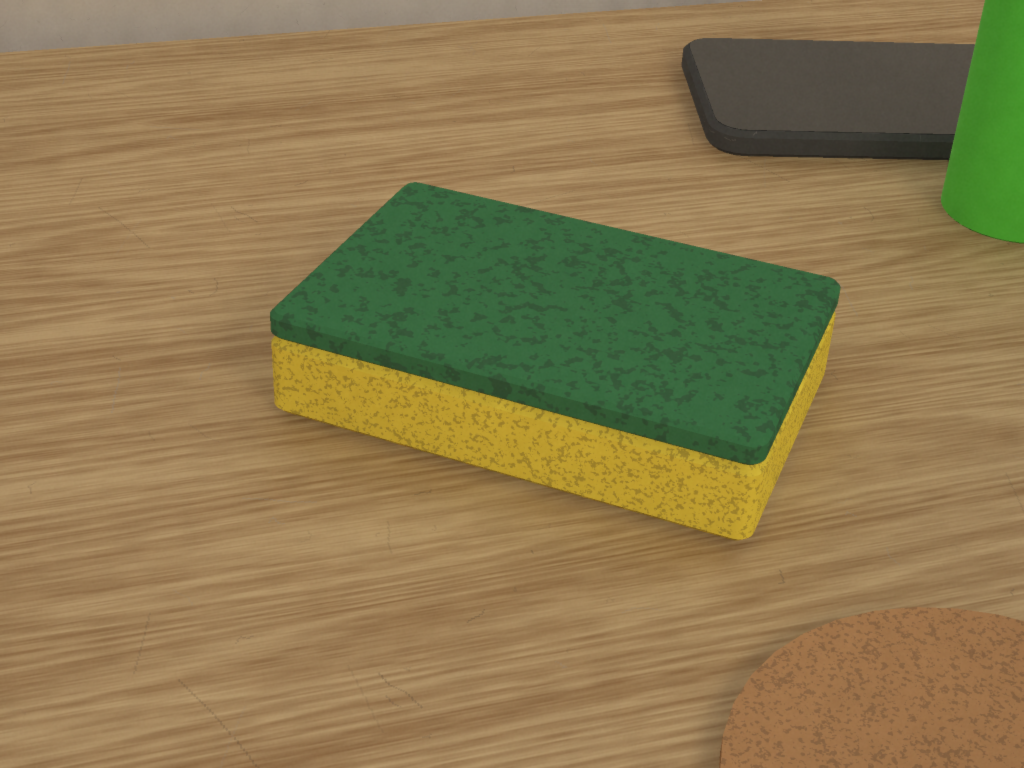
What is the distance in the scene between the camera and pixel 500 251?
0.347m

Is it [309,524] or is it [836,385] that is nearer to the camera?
[309,524]

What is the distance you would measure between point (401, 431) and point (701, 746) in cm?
9.8

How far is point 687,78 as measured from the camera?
49.2 centimetres

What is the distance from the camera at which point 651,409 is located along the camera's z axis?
0.978 feet

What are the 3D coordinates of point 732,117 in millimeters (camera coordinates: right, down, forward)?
(65, -79, 455)

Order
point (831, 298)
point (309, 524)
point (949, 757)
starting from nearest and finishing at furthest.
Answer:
1. point (949, 757)
2. point (309, 524)
3. point (831, 298)

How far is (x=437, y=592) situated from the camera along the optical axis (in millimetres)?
290

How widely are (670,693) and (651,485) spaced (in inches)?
1.90

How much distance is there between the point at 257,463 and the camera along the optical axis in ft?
1.052

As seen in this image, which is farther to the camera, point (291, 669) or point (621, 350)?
point (621, 350)

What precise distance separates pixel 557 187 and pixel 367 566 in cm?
16.8

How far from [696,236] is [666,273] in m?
0.072

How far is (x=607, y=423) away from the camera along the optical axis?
0.988 ft

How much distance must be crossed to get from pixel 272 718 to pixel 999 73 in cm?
25.4

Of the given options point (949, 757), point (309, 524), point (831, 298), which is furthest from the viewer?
point (831, 298)

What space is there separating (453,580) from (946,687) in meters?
0.092

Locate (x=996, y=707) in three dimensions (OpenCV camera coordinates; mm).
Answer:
(84, 56, 266)

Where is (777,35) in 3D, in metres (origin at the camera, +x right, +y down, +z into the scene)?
(0.092, -0.121, 0.534)

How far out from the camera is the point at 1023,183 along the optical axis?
0.405 metres

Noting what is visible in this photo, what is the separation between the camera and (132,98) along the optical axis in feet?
1.535

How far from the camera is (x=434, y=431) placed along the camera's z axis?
12.59 inches
